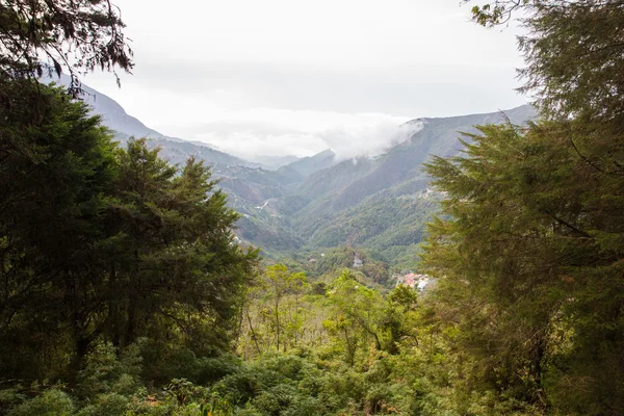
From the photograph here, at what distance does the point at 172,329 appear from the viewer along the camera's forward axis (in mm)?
10352

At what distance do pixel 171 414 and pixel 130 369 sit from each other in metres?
2.27

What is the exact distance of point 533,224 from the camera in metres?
4.67

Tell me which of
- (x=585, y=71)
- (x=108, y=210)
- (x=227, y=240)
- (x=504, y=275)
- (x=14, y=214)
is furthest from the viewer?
(x=227, y=240)

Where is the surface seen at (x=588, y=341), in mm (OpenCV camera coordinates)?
(3860, 1868, 4445)

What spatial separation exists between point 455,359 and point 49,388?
869cm

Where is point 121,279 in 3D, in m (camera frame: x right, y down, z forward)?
(-4.85, 1.81, 8.09)

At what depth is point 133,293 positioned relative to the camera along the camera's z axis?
26.7 feet

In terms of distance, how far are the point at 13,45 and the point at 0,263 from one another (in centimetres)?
497

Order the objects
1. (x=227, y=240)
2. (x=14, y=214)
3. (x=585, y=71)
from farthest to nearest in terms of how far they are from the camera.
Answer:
1. (x=227, y=240)
2. (x=14, y=214)
3. (x=585, y=71)

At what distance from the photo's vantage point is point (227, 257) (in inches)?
405

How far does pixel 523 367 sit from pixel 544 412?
1310mm

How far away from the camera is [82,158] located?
22.6 feet

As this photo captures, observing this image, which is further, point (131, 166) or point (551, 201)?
point (131, 166)

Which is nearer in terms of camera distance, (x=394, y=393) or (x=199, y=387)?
(x=199, y=387)

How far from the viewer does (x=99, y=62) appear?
4.11 meters

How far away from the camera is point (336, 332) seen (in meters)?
14.0

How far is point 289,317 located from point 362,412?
13.1 meters

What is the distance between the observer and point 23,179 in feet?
19.7

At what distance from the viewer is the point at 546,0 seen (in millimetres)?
4344

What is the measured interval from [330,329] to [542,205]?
37.4 feet

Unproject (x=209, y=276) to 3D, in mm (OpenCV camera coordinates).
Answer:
(-2859, 1901, 8875)
